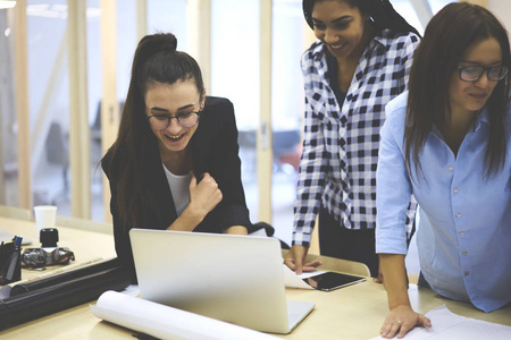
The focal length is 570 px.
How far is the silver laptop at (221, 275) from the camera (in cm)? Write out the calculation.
Endpoints: (139, 290), (313, 304)
Real size ≈ 37.2 cm
Size in the image = √((313 - 139)² + (304 - 290)²) = 175 px
Depth = focal length × real size / size in the image = 570 × 37.2 / 175 = 121.2 cm
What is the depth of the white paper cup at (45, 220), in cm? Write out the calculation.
Endpoints: (38, 205), (38, 232)
Real size ≈ 10.8 cm
Size in the image = 232 - 205 = 27 px
Depth = focal length × real size / size in the image = 570 × 10.8 / 27 = 228.0 cm
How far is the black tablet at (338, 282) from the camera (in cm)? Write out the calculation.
Endpoints: (302, 279), (365, 279)
Real size ≈ 18.1 cm
Size in the image = 365 - 302 = 63 px
Depth = focal length × real size / size in the image = 570 × 18.1 / 63 = 163.8 cm
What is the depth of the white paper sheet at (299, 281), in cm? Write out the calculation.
Endpoints: (283, 265), (324, 272)
Real size ≈ 11.3 cm
Size in the image = √((324 - 283)² + (272 - 265)²) = 42 px
Depth = focal length × real size / size in the image = 570 × 11.3 / 42 = 153.4 cm
